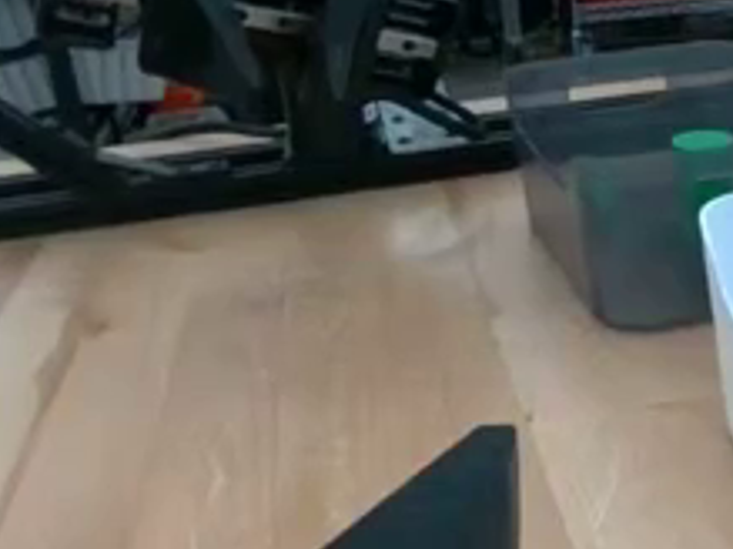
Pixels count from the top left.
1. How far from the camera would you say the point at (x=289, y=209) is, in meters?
It's about 0.666 m away.
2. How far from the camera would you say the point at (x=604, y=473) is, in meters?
It's about 0.364 m away.
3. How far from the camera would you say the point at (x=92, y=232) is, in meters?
It's about 0.673 m away.
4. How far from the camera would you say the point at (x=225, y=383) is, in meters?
It's about 0.468 m away.
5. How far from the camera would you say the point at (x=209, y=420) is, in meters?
It's about 0.443 m away.
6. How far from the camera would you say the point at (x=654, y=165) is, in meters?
It's about 0.420 m away.
